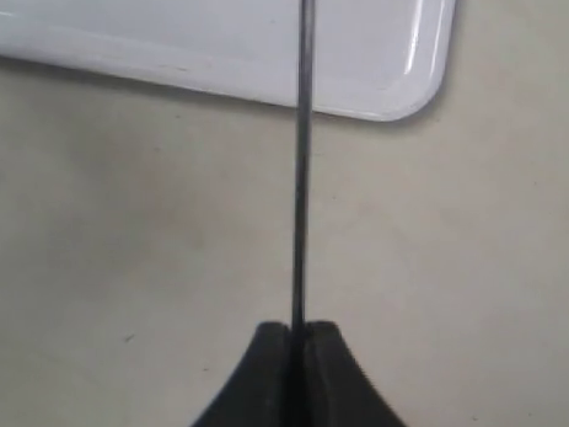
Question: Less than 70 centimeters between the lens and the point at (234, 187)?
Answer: yes

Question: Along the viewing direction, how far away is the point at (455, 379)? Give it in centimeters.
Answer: 31.5

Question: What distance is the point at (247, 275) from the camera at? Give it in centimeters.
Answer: 29.7

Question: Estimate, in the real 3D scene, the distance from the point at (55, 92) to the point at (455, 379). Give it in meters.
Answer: 0.241

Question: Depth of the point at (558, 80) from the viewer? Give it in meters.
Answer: 0.320

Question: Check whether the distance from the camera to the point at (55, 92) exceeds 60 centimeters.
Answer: no

